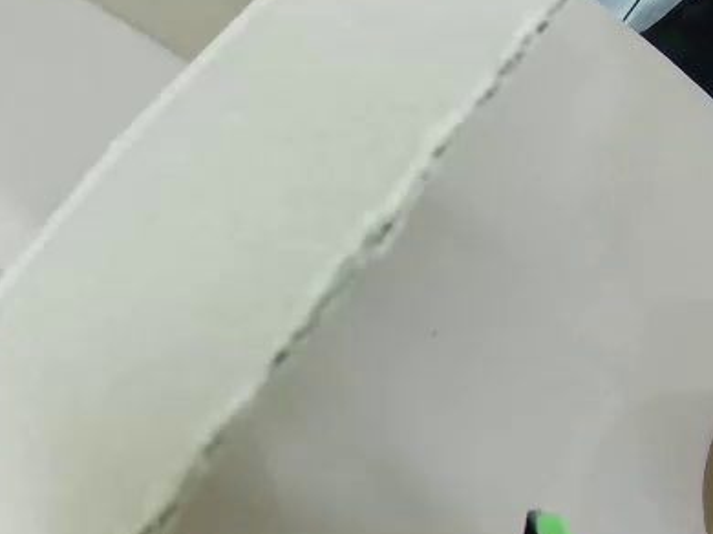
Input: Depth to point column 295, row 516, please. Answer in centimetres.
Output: ~23.9 centimetres.
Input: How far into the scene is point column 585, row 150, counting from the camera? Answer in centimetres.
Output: ~31.0 centimetres.
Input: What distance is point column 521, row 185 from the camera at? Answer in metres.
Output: ~0.297 metres.
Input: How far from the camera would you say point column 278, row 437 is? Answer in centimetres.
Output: ~24.6 centimetres.
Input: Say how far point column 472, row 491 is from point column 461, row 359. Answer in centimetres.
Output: ~5.5 centimetres.
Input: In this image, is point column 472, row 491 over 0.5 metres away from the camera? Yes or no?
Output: No.
